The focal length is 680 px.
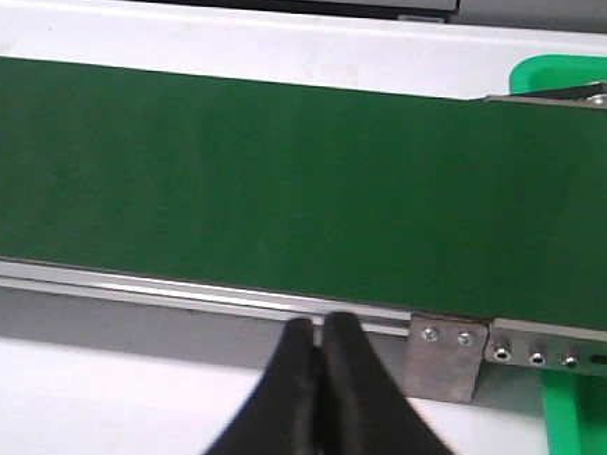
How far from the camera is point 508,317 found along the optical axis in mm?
291

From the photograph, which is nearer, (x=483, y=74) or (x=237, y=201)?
(x=237, y=201)

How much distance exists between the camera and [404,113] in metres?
0.380

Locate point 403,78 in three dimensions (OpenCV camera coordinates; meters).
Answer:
(0.075, -0.113, 0.510)

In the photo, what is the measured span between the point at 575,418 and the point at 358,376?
24.9cm

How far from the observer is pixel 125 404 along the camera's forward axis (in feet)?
1.136

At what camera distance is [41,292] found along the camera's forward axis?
1.088 ft

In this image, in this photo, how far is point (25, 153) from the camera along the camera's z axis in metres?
0.363

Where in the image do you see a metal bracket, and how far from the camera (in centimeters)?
(447, 359), 31.2 centimeters

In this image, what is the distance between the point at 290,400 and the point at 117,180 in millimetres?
283

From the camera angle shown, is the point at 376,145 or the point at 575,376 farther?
the point at 376,145

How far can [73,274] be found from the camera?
0.316 meters

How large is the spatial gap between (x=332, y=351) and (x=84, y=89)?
340 millimetres

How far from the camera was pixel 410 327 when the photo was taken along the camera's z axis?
301mm

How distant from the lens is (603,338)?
282 mm

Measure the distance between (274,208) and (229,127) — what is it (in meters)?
0.066

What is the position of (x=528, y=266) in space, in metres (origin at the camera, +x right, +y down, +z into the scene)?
(0.101, 0.017, 0.309)

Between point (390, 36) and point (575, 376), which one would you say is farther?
point (390, 36)
